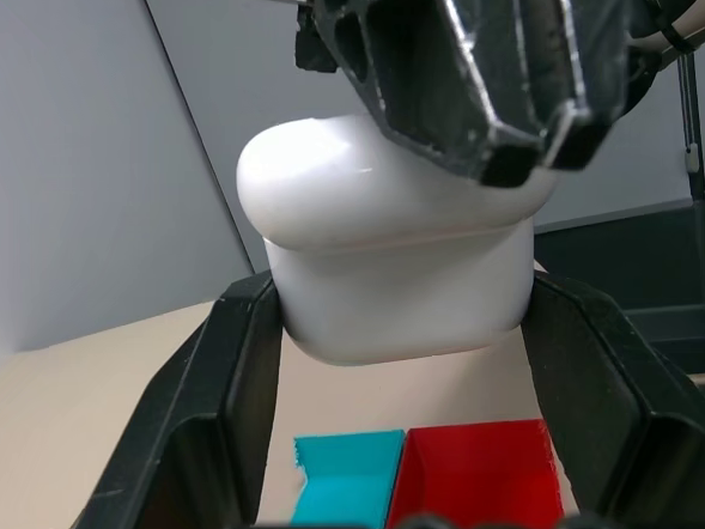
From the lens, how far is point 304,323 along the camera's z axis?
0.284 feet

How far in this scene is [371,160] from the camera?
0.220ft

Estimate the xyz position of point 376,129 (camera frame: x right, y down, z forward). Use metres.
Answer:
(0.003, -0.019, 0.068)

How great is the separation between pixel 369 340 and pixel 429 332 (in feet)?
0.036

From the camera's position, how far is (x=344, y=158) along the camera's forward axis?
6.8 cm

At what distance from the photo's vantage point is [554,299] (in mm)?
80

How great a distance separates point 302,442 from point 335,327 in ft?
0.730

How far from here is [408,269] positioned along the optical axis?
0.081 meters

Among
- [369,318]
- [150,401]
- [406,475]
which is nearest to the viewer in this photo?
[150,401]

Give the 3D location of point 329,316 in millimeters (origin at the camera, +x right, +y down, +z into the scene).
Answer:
(-4, 9, 84)

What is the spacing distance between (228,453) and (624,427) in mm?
51

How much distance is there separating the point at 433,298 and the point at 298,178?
0.033 metres

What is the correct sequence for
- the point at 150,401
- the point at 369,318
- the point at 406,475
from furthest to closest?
1. the point at 406,475
2. the point at 369,318
3. the point at 150,401

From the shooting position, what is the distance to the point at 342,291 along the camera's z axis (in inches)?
3.24

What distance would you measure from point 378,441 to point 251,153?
230mm

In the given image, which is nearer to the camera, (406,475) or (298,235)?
(298,235)

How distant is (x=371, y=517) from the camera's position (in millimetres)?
247

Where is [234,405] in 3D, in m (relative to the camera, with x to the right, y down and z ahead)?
(-0.015, 0.018, 0.061)

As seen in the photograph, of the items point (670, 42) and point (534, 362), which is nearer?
point (534, 362)

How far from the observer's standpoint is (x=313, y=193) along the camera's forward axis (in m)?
0.068

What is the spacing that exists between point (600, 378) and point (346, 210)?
4.3 centimetres

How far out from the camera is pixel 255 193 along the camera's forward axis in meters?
0.070
